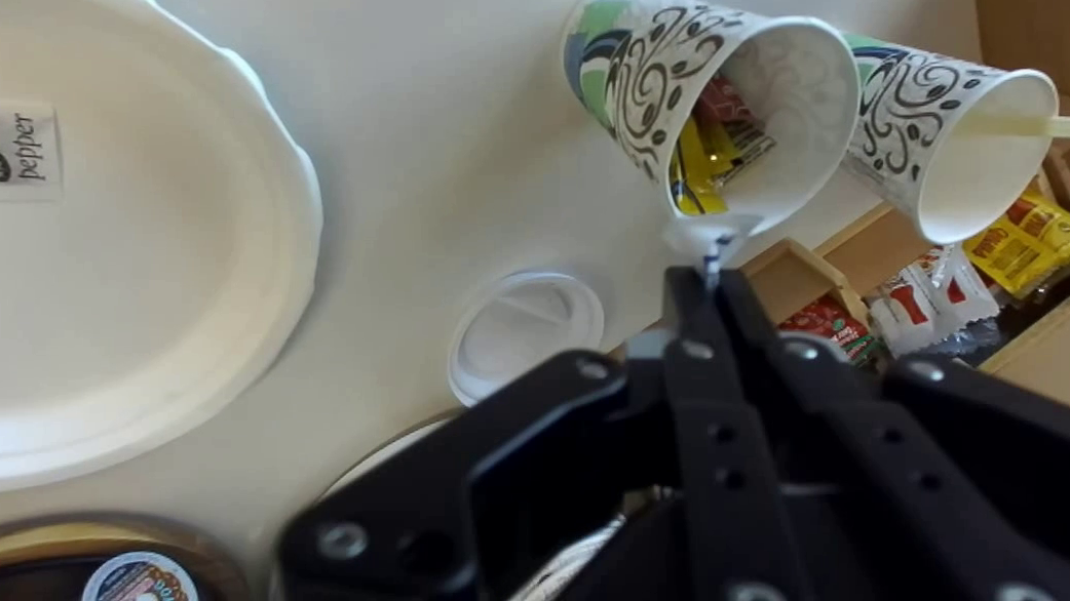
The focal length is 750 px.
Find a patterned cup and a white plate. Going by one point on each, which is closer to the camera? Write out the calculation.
Patterned cup: at (950, 173), depth ≈ 38.5 cm
White plate: at (110, 289), depth ≈ 30.7 cm
Comparison: 30.7 < 38.5
Answer: white plate
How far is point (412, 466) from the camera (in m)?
0.097
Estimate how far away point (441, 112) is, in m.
0.335
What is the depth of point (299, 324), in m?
0.358
